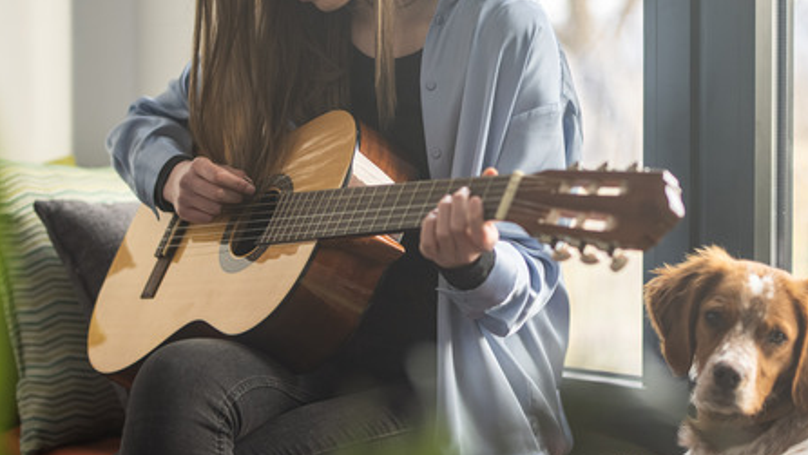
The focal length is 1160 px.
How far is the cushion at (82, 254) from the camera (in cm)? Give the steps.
Edge pixels: (89, 200), (89, 313)
Physical span ≈ 16.2 cm
Span in pixels = 313 - 200 = 113 px
Distance = focal length × physical span / span in pixels = 1160 × 16.2 / 113 = 166.3 cm
